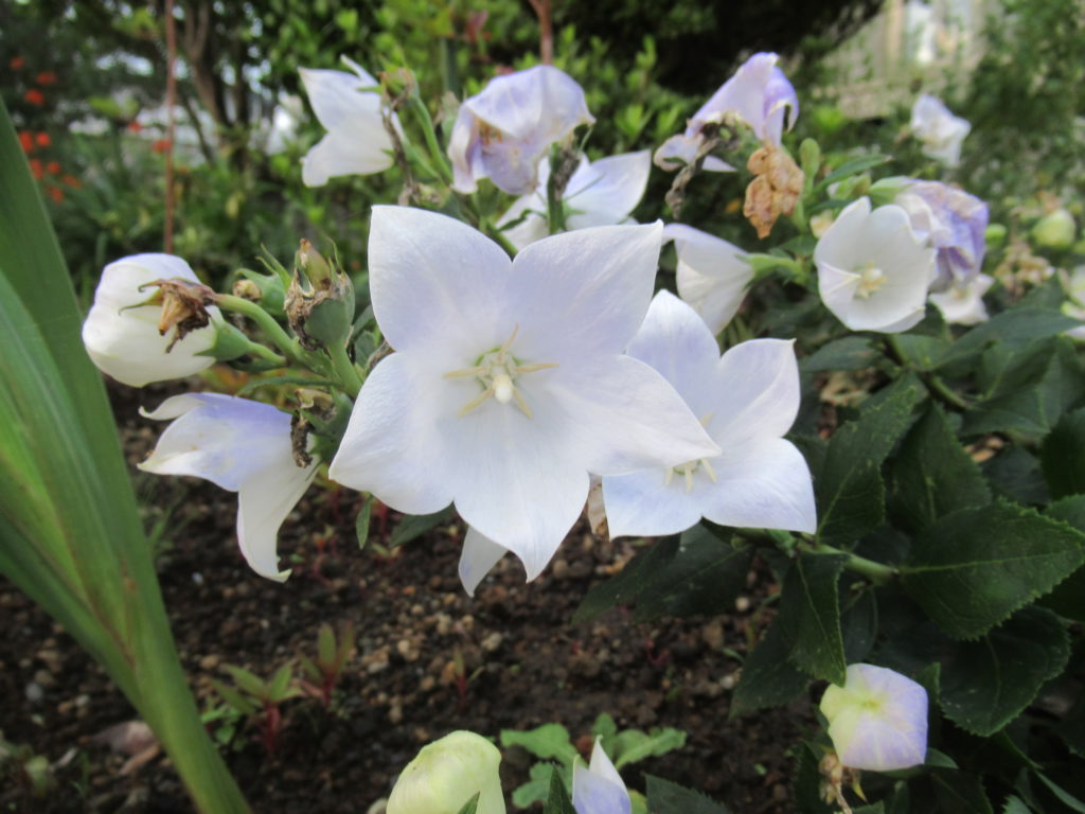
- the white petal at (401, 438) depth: 16.5 cm.
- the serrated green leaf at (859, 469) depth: 22.0 cm.
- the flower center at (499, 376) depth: 18.1 cm.
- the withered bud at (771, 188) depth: 22.6 cm.
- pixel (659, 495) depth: 19.0 cm.
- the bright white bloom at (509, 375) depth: 18.5 cm.
